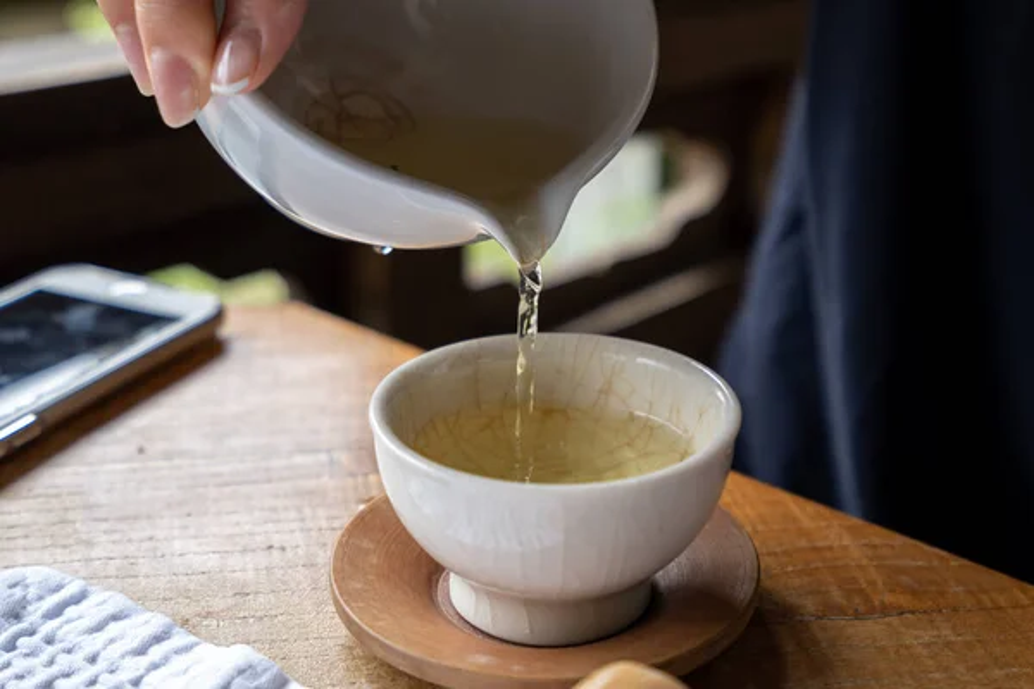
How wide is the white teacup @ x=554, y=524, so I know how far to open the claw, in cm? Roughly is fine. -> 7 centimeters.
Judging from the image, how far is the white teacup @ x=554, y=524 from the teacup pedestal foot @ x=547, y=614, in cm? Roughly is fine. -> 3 centimeters.
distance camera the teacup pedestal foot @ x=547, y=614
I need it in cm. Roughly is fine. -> 39 centimeters.
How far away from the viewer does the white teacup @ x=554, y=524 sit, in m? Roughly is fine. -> 0.37 meters.
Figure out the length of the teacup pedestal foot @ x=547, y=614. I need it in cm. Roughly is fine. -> 4 centimeters.
